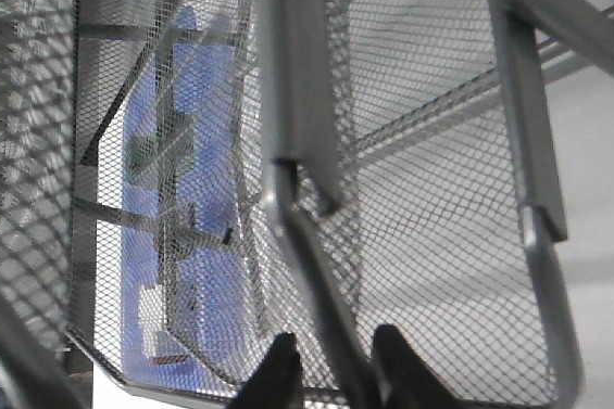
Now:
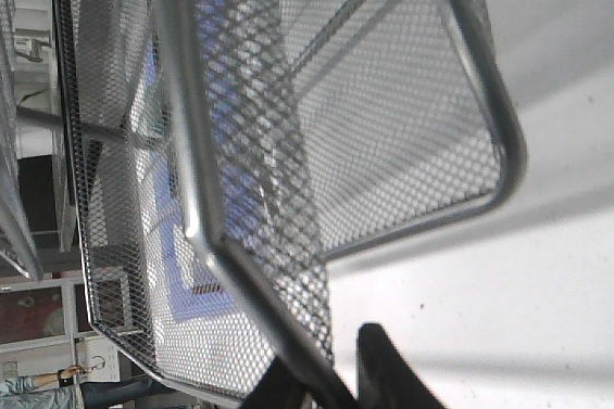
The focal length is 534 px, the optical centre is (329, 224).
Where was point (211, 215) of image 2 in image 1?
moved
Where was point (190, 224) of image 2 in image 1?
moved
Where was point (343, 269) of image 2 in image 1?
hidden
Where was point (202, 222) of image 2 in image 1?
moved
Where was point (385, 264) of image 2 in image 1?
hidden
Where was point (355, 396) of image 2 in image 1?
on the gripper
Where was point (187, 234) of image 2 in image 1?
moved
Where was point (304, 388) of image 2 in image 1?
on the gripper
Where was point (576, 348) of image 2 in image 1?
out of view
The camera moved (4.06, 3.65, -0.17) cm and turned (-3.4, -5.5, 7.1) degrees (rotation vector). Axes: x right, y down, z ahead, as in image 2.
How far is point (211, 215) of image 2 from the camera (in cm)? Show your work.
Same point in image 1: it moved, so can't triangulate
Depth by eye ≈ 7.8 cm
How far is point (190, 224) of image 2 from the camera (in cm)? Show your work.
Same point in image 1: it moved, so can't triangulate
Depth by eye ≈ 7.7 cm
